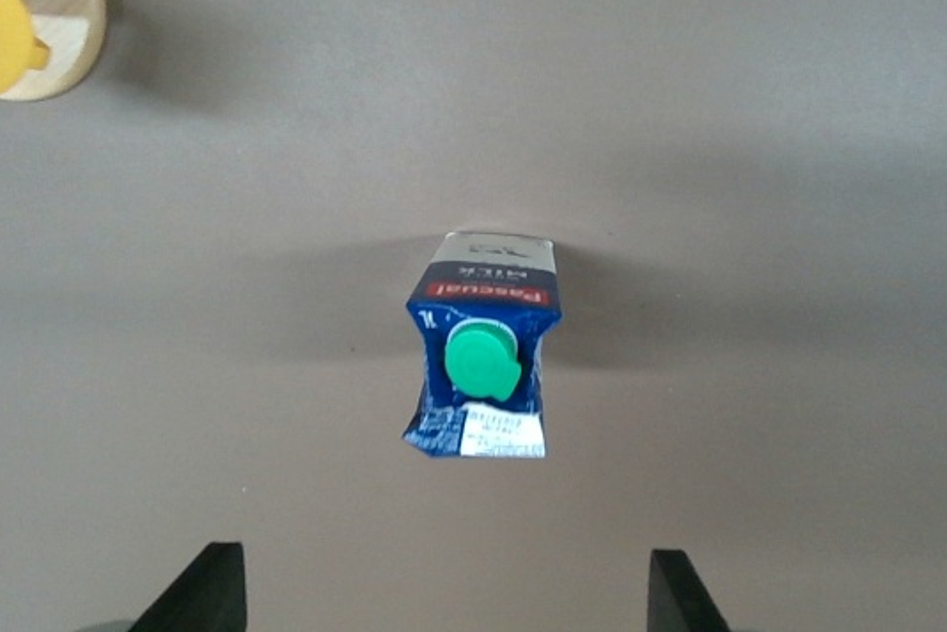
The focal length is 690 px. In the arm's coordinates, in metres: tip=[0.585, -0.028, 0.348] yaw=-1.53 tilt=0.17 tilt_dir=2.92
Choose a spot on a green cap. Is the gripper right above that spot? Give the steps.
Green cap: pixel (483, 368)
Going straight down, the gripper lands at: (482, 386)
Offset right in the picture ≈ 0.001 m
Offset up in the picture ≈ 0.009 m
Picture right, in the arm's axes = (cos(yaw), sin(yaw)) = (cos(-1.53), sin(-1.53)) = (0.041, -0.999)
Picture up, in the arm's axes = (-sin(yaw), cos(yaw)) = (0.999, 0.041)
Move = offset right · picture right + offset up · picture up = 0.001 · (0.041, -0.999) + 0.009 · (0.999, 0.041) = (0.009, -0.001) m
Target = tip + move = (0.585, -0.028) + (0.009, -0.001) = (0.594, -0.029) m
Length of the move = √(0.009² + (-0.001)²) = 0.009 m
Lined up (within 0.02 m)? 0.009 < 0.02, so yes
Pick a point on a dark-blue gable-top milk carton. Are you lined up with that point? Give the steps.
Dark-blue gable-top milk carton: pixel (483, 306)
Going straight down, the gripper lands at: (482, 386)
Offset right in the picture ≈ 0.000 m
Offset up in the picture ≈ 0.033 m
Picture right, in the arm's axes = (cos(yaw), sin(yaw)) = (cos(-1.53), sin(-1.53)) = (0.041, -0.999)
Picture up, in the arm's axes = (-sin(yaw), cos(yaw)) = (0.999, 0.041)
Move = offset right · picture right + offset up · picture up = 0.000 · (0.041, -0.999) + 0.033 · (0.999, 0.041) = (0.033, 0.001) m
Target = tip + move = (0.585, -0.028) + (0.033, 0.001) = (0.618, -0.027) m
Length of the move = √(0.033² + 0.001²) = 0.033 m
Lined up (within 0.02 m)? 0.033 ≥ 0.02, so no
